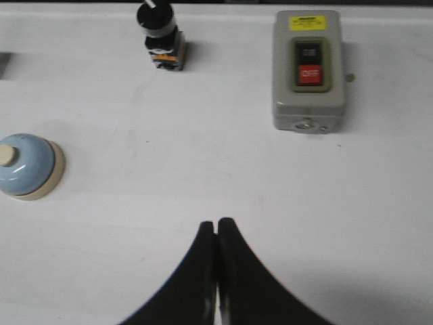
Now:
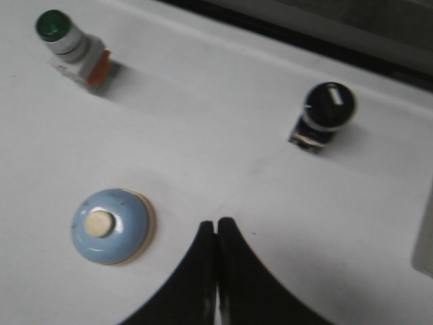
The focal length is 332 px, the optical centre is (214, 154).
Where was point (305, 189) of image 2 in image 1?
[178, 98]
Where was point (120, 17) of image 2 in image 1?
[6, 21]
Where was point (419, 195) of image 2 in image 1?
[264, 75]
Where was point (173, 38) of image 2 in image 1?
[51, 23]
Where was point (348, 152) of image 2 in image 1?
[204, 62]
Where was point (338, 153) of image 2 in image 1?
[197, 65]
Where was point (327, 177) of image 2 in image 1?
[193, 84]
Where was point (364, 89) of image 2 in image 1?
[206, 16]
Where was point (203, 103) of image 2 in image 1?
[85, 61]
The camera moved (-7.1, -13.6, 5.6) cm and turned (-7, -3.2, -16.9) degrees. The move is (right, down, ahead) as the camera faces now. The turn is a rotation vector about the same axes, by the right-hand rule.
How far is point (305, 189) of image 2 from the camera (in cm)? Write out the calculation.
In image 1: (178, 98)
Lens distortion: small
Without the rotation = (178, 98) rotated by (7, 3.2, 16.9) degrees = (220, 50)
Disparity in y = 50 − 189 = -139 px
Pixels from centre = 50 − 154 = -104 px
Depth = (focal length × move down − pixels from centre × move ahead) ÷ disparity = (332 × (-13.6) − (-104) × 5.6) ÷ (-139) = (-4515.2 − (-582.4)) ÷ (-139) = -3932.8 ÷ (-139) = 28.3 cm
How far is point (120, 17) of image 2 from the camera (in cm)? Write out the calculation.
In image 1: (6, 21)
Lens distortion: small
Without the rotation = (6, 21) rotated by (7, 3.2, 16.9) degrees = (72, -79)
Disparity in y = -79 − 17 = -96 px
Pixels from centre = -79 − 154 = -233 px
Depth = (focal length × move down − pixels from centre × move ahead) ÷ disparity = (332 × (-13.6) − (-233) × 5.6) ÷ (-96) = (-4515.2 − (-1304.8)) ÷ (-96) = -3210.4 ÷ (-96) = 33.4 cm
